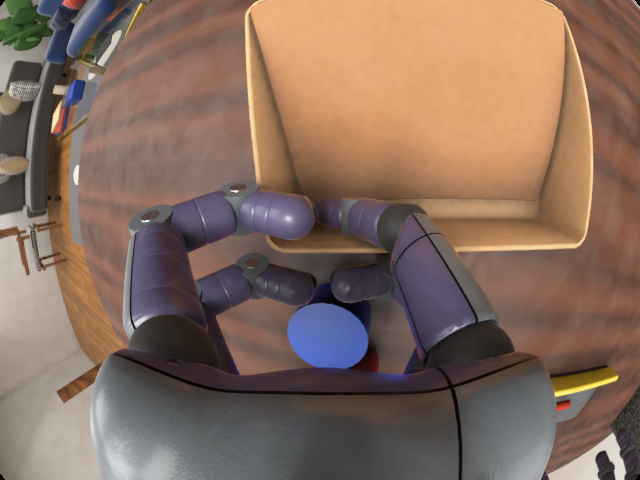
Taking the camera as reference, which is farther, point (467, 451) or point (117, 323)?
point (117, 323)

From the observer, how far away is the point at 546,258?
126 millimetres

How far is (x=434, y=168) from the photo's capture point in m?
0.124

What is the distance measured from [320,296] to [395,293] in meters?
0.051

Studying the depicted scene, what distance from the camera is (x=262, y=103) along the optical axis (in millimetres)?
106

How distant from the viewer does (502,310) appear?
0.143 metres

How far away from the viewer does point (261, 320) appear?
0.657 ft

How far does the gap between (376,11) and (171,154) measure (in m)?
0.213

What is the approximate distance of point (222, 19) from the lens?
15.3 cm

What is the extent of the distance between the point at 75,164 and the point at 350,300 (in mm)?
3022

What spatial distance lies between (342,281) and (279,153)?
79 mm

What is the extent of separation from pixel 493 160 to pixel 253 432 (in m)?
0.158

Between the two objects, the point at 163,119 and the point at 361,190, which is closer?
the point at 361,190

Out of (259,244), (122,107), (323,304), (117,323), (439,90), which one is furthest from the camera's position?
(117,323)

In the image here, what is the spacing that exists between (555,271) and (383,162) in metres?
0.168

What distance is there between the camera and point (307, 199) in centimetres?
9.8

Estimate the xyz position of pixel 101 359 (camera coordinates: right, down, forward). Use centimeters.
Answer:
(-337.9, 184.8, 224.5)

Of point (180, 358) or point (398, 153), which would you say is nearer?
point (180, 358)

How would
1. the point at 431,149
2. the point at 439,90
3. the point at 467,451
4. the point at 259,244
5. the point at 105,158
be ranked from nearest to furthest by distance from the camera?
1. the point at 467,451
2. the point at 439,90
3. the point at 431,149
4. the point at 259,244
5. the point at 105,158

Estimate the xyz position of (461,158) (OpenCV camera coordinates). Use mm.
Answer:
(81, -47, 115)

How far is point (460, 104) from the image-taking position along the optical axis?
94 mm

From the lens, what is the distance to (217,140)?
178 millimetres

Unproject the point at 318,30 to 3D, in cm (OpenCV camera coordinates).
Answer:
(-0.1, -10.0, 8.3)
